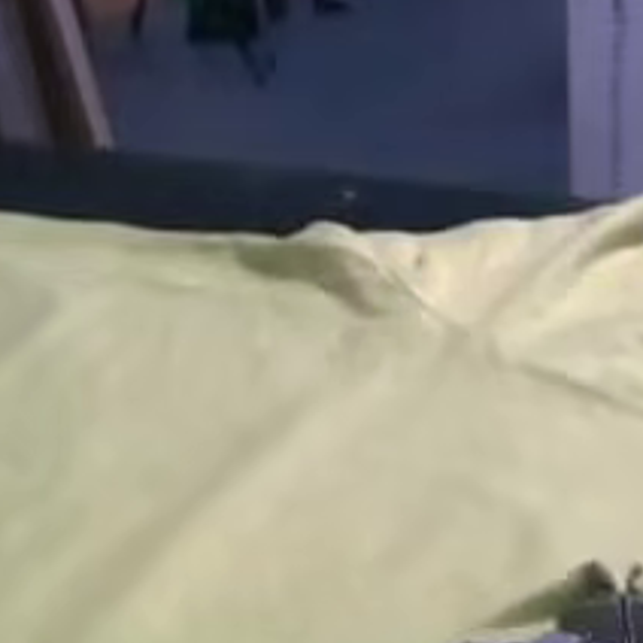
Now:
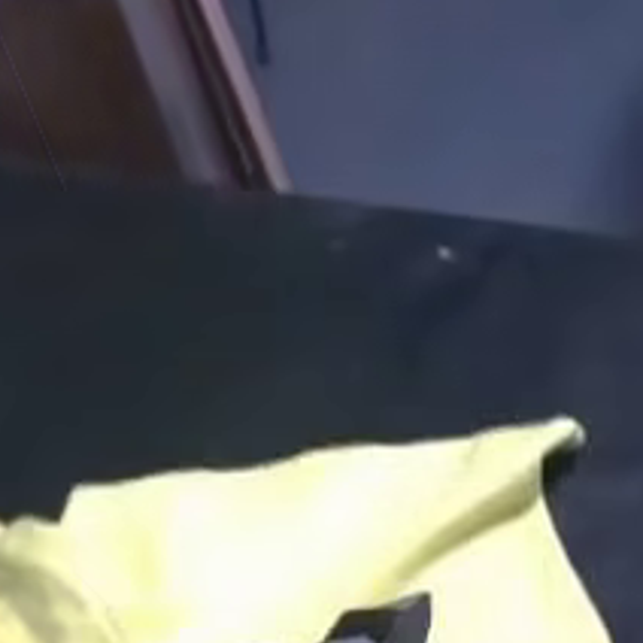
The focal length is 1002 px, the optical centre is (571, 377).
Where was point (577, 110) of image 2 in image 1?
hidden
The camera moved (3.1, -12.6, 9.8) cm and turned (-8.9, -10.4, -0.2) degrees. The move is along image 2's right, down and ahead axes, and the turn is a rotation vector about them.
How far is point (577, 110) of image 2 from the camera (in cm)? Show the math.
Match in image 1: hidden, so can't triangulate
Depth by eye ≈ 216.5 cm
